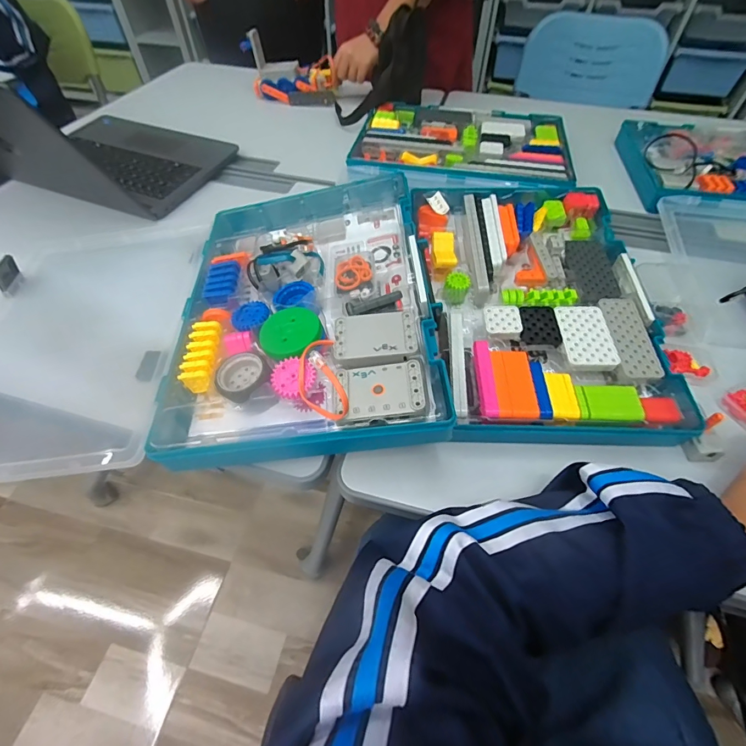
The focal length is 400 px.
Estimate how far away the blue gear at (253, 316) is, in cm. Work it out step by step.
Edges: (232, 314), (270, 314)
Real size ~ 4.0 cm
Size in pixels = 270 - 232 = 38 px
Distance = focal length * real size / size in pixels = 400 * 4.0 / 38 = 42.1 cm
